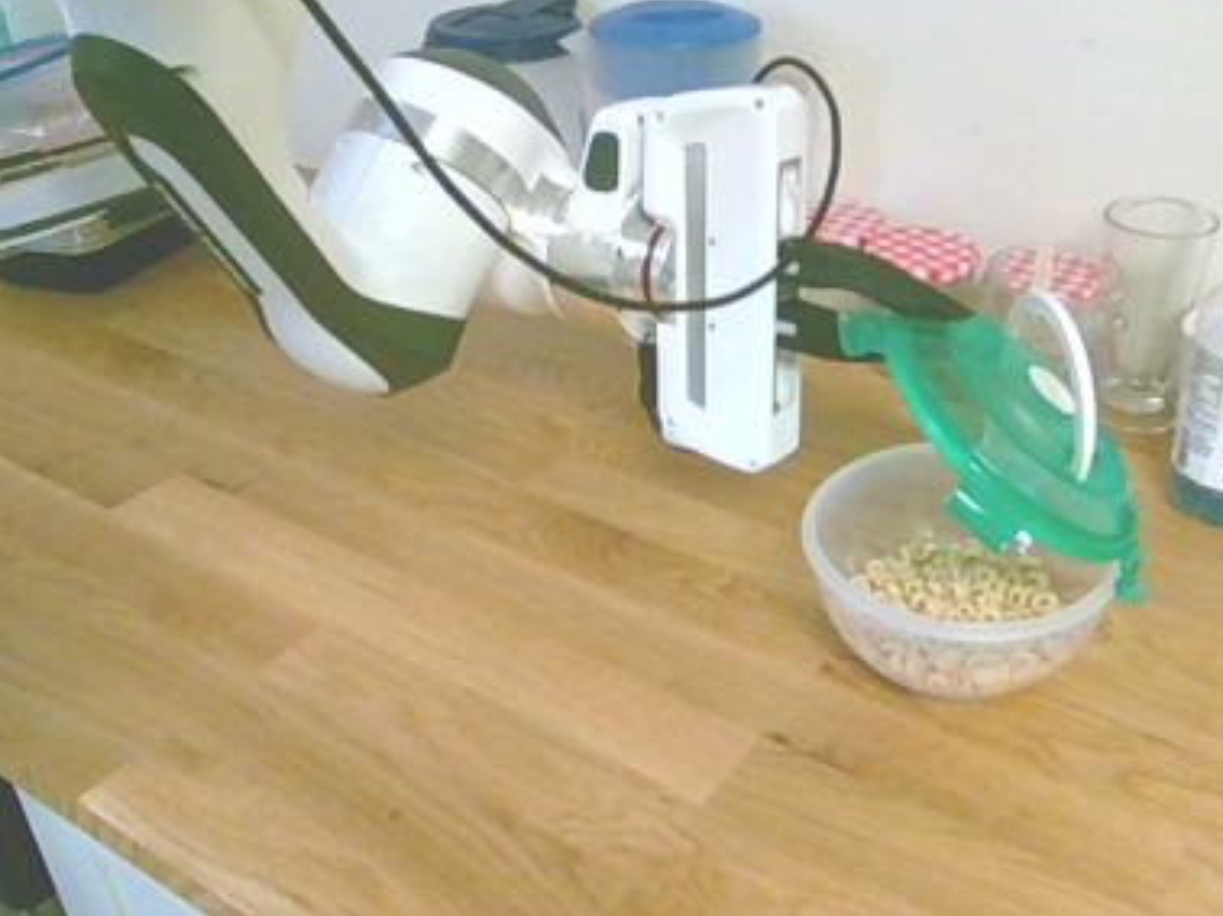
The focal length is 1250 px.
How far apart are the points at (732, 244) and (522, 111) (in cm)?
12.6
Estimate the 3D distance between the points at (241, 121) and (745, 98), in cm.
22.7
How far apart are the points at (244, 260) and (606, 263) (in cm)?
17.7
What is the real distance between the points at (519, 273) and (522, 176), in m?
0.065
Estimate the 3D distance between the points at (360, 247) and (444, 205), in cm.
4.5
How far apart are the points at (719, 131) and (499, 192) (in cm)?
11.6
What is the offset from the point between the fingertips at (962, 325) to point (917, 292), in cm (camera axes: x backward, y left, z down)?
0.1, 2.2, -1.5
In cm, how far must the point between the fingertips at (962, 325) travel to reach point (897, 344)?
3.2
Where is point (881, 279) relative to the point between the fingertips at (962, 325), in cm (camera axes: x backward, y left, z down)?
-0.6, 3.8, -2.2
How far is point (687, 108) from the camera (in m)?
0.611
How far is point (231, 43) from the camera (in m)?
0.454
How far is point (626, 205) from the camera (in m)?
0.637
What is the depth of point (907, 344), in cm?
59.8
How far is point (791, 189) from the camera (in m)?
0.633
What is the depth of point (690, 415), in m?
0.678
